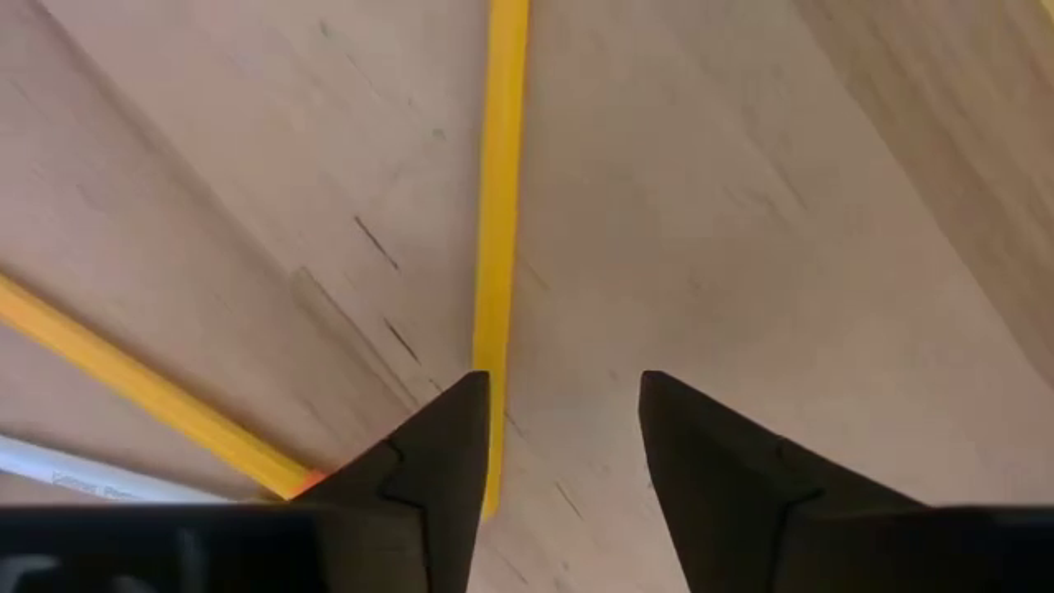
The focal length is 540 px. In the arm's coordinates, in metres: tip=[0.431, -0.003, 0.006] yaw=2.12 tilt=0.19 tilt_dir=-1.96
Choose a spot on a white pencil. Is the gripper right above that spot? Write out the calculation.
White pencil: at (50, 466)
Going straight down, the gripper lands at: (578, 373)
Gap right in the picture ≈ -0.127 m
Gap up in the picture ≈ -0.026 m
Picture right, in the arm's axes = (cos(yaw), sin(yaw)) = (cos(2.12), sin(2.12)) = (-0.522, 0.853)
Picture up, in the arm's axes = (-sin(yaw), cos(yaw)) = (-0.853, -0.522)
Move = gap right × picture right + gap up × picture up = -0.127 × (-0.522, 0.853) + (-0.026) × (-0.853, -0.522) = (0.088, -0.095) m
Goal = tip + move = (0.431, -0.003) + (0.088, -0.095) = (0.519, -0.098) m
Distance to move = √(0.088² + (-0.095)²) = 0.129 m
Lined up (within 0.02 m)? 0.129 ≥ 0.02, so no
